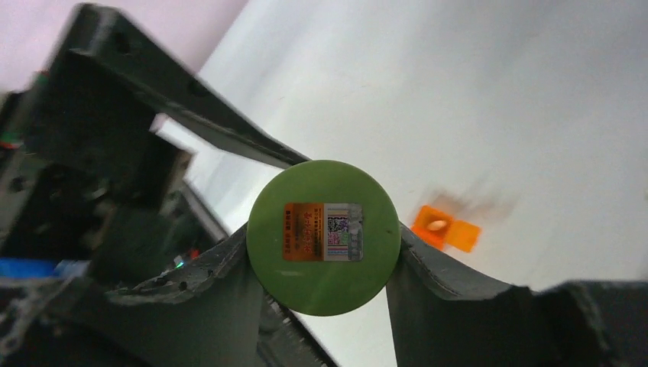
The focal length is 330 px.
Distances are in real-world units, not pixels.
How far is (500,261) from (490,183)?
8.6 cm

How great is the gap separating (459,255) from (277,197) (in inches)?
12.32

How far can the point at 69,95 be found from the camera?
122 millimetres

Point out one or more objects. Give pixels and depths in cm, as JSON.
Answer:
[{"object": "orange box", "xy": [445, 228], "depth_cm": 36.2}, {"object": "sticker", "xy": [322, 232], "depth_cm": 10.3}]

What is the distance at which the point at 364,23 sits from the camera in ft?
1.684

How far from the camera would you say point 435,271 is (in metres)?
0.084

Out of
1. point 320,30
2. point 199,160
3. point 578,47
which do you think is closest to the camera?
point 578,47

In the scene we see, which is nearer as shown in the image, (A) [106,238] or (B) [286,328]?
(A) [106,238]

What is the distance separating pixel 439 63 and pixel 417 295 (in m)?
0.414

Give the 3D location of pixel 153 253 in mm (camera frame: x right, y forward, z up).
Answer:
(-96, 182, -38)

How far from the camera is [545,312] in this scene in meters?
0.043

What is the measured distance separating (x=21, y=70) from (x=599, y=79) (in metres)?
0.819

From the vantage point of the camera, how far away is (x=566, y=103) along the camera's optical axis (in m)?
0.351

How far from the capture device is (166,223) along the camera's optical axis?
0.186 metres

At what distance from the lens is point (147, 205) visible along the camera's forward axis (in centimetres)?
17.7

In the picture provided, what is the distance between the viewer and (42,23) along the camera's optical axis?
522mm

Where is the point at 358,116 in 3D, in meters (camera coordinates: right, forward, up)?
(0.046, 0.471, 0.098)

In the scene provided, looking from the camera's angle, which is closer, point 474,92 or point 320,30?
point 474,92
